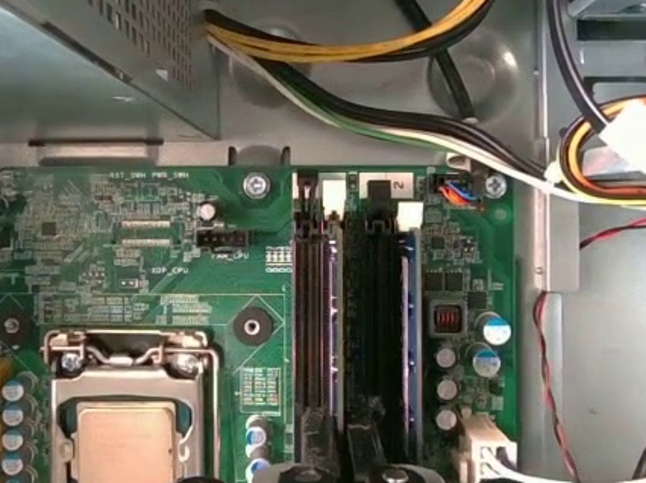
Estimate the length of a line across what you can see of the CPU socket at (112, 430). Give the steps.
Physical size ≈ 5.0 cm
Endpoints: (52, 433), (217, 426)
Size in pixels = √((217 − 52)² + (433 − 426)²) = 165 px
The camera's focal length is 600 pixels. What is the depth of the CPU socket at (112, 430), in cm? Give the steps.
Distance = focal length × physical size / size in pixels = 600 × 5.0 / 165 = 18.2 cm
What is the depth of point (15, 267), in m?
0.186
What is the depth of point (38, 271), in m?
0.186
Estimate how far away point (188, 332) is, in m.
0.183
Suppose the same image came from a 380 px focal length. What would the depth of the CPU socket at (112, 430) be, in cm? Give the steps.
Distance = focal length × physical size / size in pixels = 380 × 5.0 / 165 = 11.5 cm
